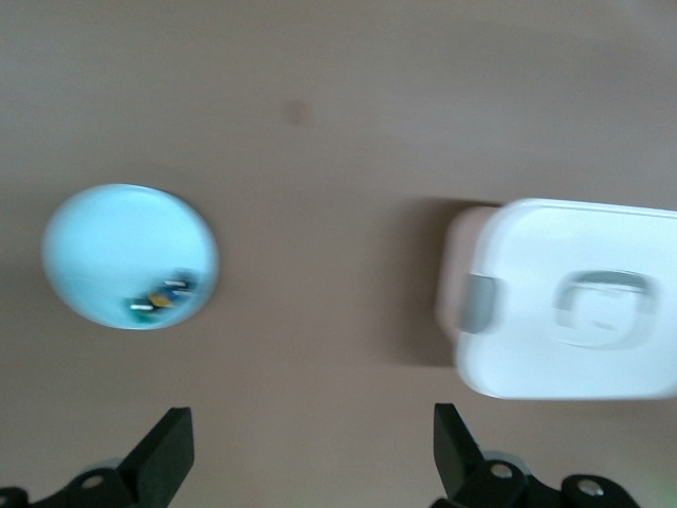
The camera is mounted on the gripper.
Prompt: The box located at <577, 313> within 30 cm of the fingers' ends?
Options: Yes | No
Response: No

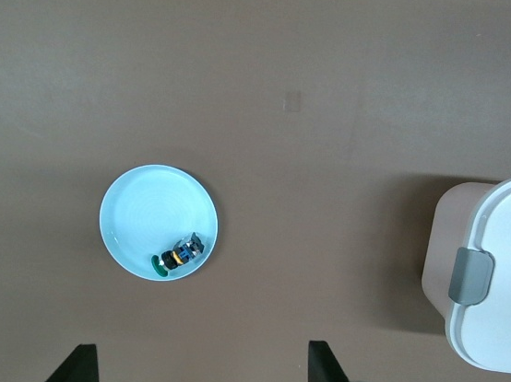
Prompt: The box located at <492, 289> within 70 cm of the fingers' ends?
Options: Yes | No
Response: Yes

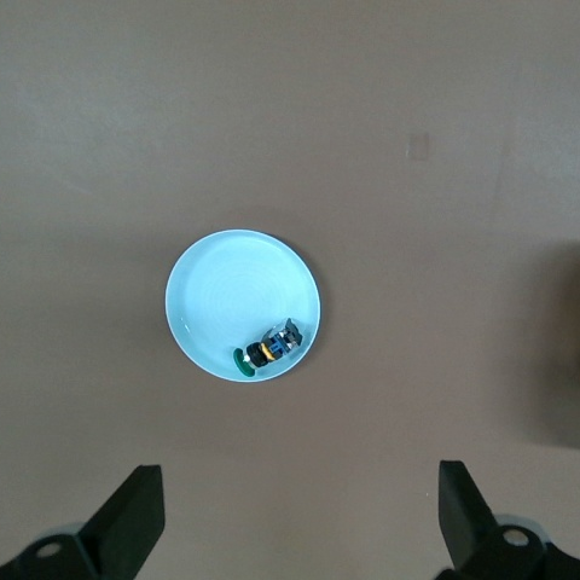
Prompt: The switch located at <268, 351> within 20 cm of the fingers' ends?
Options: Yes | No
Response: No

